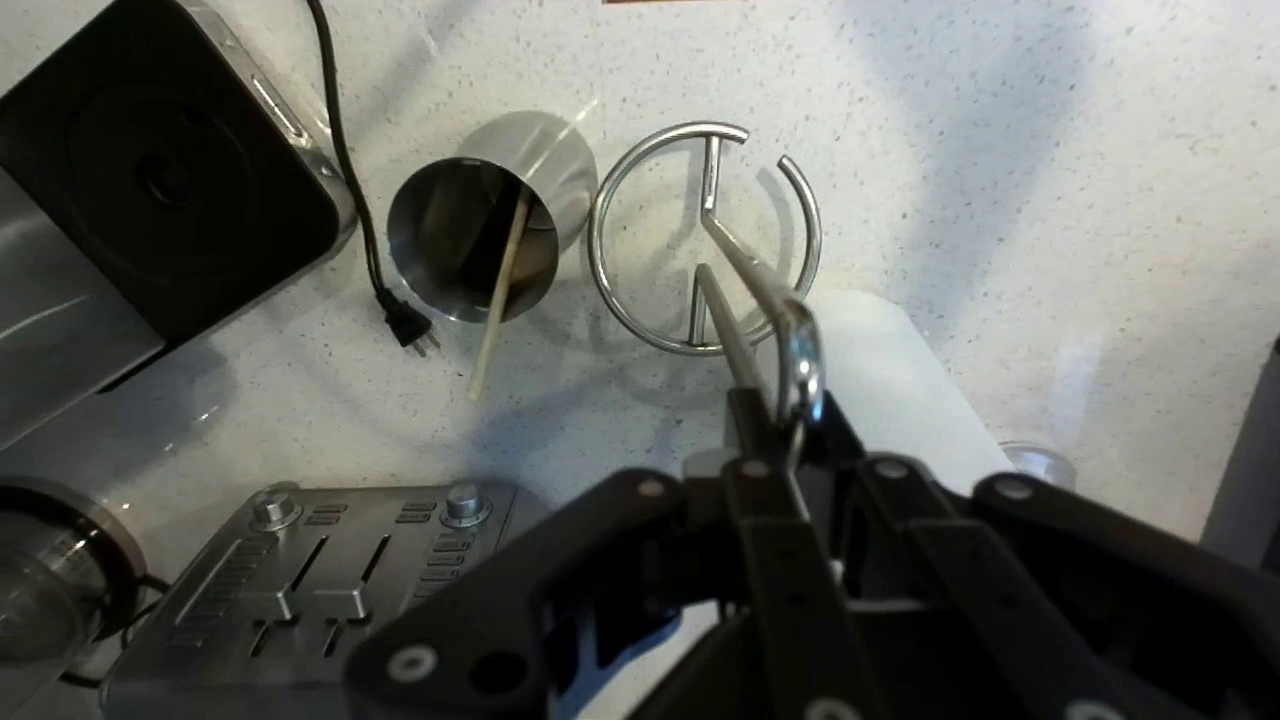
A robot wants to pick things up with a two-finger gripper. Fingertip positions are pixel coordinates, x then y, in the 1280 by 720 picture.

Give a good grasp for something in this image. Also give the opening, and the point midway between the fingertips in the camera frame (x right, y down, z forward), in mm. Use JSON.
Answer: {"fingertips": [[784, 212], [830, 195]], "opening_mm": 31, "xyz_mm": [107, -105, 483]}

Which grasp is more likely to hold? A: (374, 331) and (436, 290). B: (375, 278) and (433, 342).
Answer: A

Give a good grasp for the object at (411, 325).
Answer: [[376, 314], [413, 286]]

